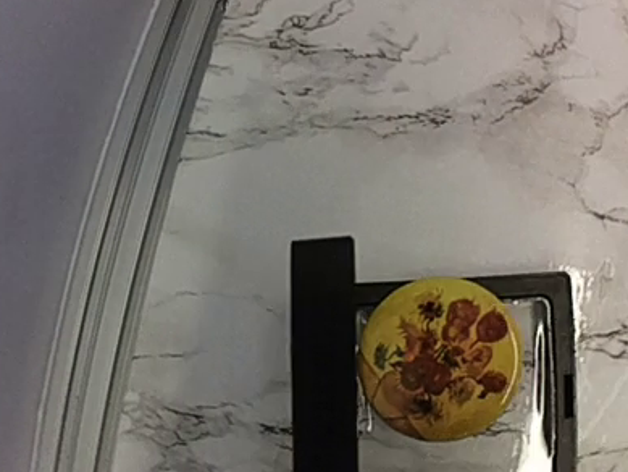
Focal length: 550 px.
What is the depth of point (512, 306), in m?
0.15
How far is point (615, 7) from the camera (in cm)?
16.8
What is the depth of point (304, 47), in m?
0.18
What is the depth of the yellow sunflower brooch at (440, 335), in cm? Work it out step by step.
Actual span ≈ 4.5 cm
Opposite edges: (440, 278), (440, 442)
Span in the image = 442 - 278 = 164 px
Depth = focal length * actual span / span in the image = 550 * 4.5 / 164 = 15.1 cm
